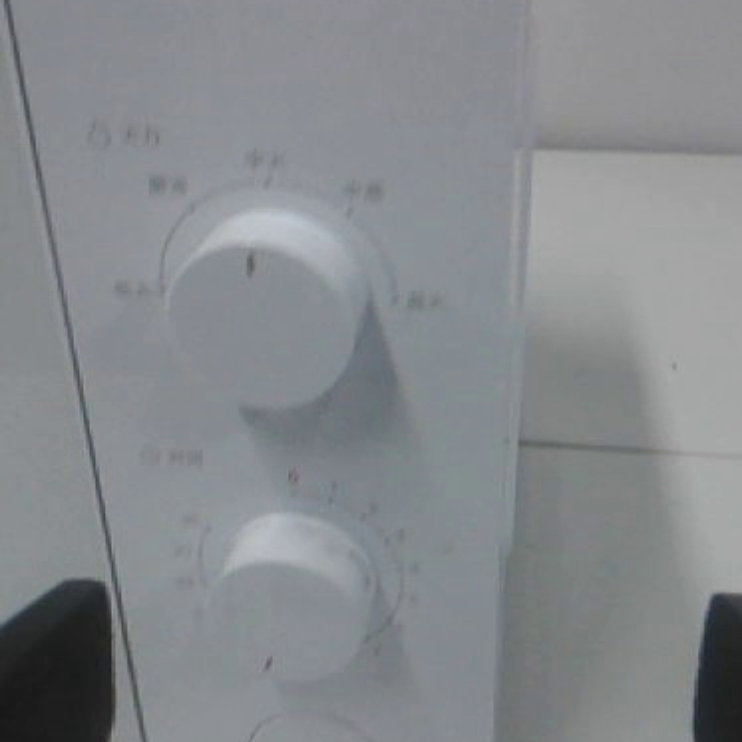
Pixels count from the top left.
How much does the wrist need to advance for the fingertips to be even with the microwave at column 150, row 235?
The approach-axis offset between the TCP and the microwave at column 150, row 235 is 90 mm.
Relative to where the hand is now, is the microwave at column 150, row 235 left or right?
The microwave at column 150, row 235 is positioned to the gripper's left.
